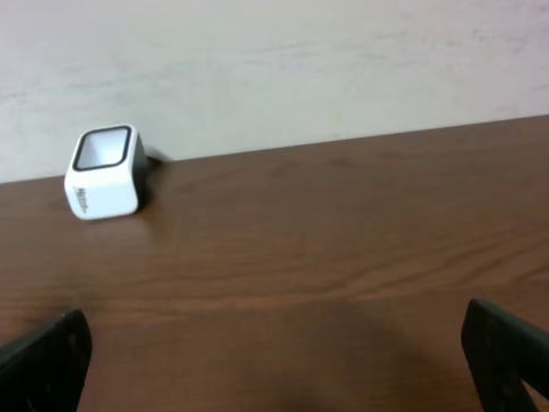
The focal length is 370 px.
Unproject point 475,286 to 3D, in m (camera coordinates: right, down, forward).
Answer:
(0.171, 0.069, 0.317)

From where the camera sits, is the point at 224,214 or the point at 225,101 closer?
the point at 224,214

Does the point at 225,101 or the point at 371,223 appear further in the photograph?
the point at 225,101

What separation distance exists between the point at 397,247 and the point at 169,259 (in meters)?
0.238

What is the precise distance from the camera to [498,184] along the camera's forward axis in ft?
1.467

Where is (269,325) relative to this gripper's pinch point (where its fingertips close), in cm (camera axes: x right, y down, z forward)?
(-0.3, 6.5, 21.4)

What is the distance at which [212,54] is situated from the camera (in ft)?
1.755

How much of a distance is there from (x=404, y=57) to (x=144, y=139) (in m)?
0.421

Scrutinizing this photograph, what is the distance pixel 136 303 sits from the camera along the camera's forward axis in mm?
348

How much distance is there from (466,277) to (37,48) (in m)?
0.616

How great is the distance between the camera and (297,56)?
542 millimetres

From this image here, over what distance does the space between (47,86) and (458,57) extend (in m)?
0.617

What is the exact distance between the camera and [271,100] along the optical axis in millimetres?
574

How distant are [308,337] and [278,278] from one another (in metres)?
0.074

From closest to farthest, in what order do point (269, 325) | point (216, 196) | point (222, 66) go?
point (269, 325) < point (216, 196) < point (222, 66)

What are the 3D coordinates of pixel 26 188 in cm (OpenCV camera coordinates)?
(-41.5, -3.0, 61.1)

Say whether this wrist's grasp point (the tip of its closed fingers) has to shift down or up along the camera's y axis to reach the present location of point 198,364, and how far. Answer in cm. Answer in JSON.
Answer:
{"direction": "down", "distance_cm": 8.7}

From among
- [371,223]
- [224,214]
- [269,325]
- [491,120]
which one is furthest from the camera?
[491,120]

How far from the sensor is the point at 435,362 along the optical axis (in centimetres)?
26.3

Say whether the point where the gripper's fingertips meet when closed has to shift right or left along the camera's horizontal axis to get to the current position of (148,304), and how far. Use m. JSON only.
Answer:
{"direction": "left", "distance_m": 0.117}

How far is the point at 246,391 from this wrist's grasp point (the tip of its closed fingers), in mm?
193

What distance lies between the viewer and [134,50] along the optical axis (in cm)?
52.8

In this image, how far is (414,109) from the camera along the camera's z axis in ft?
1.944

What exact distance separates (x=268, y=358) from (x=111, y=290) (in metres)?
0.184

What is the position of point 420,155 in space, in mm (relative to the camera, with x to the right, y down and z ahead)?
(211, -74, 539)

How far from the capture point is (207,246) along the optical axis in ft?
1.355
